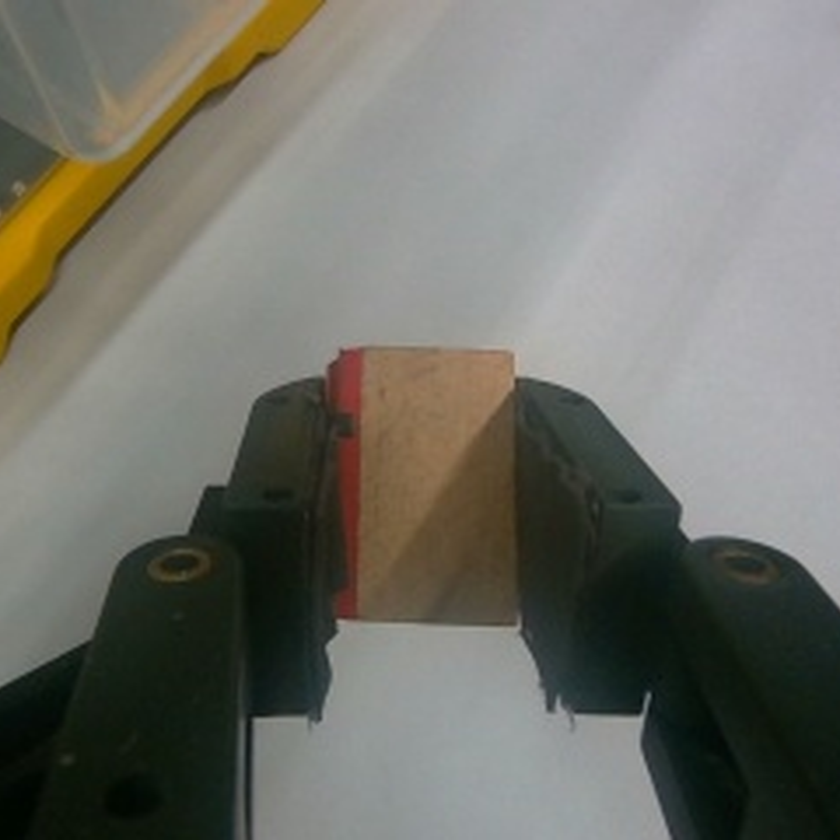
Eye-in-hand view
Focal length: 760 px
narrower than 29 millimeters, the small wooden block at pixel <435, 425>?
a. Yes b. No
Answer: a
